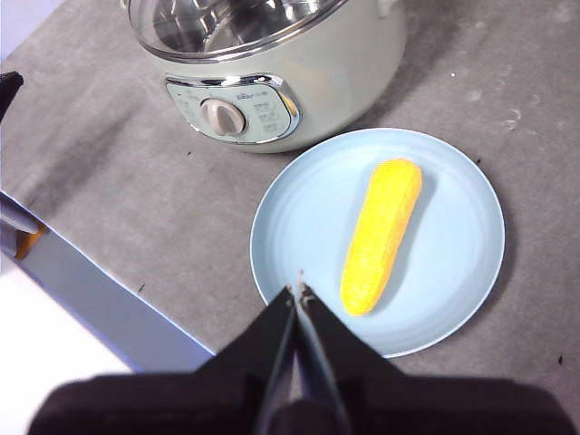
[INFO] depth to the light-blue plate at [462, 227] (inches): 12.8
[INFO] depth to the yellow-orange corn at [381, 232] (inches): 12.1
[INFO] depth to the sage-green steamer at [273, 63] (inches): 12.2
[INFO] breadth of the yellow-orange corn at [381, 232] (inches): 1.5
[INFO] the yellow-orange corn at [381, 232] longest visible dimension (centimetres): 13.0
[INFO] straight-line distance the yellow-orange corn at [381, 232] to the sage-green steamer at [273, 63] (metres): 0.151
